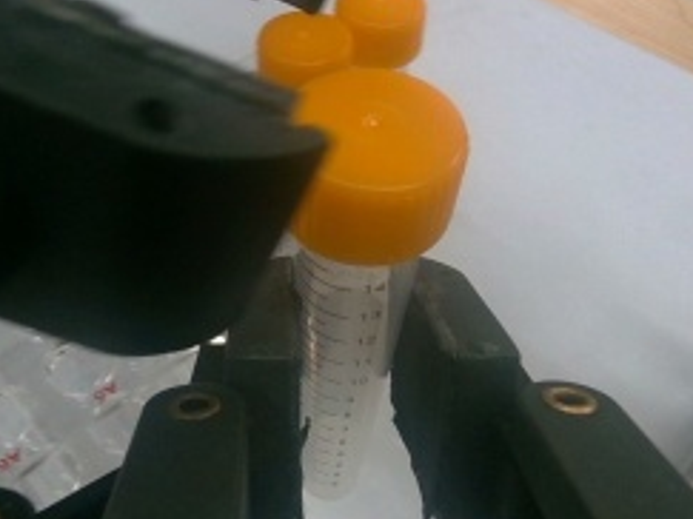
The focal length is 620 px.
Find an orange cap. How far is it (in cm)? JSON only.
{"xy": [389, 44], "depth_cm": 13.7}
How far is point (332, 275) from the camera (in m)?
0.073
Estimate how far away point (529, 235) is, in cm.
25.7
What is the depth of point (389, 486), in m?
0.202
